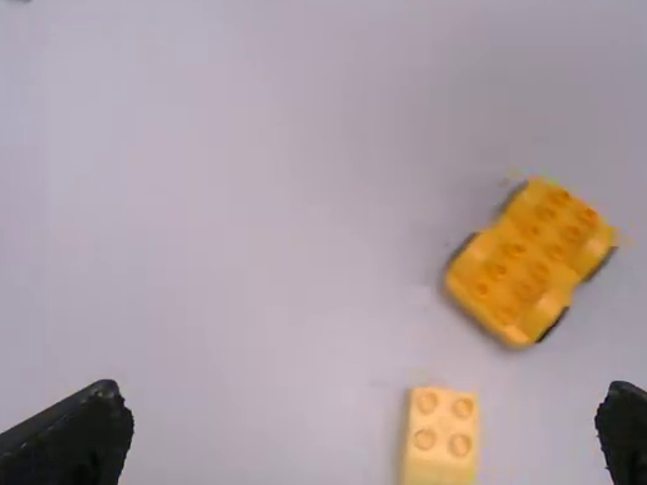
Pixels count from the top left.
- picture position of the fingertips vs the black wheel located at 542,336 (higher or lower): lower
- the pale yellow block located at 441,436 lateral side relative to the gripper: right
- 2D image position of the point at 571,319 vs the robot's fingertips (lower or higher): higher
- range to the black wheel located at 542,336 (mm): 254
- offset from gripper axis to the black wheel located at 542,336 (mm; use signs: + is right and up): [+95, -88]
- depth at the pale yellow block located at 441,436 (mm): 219
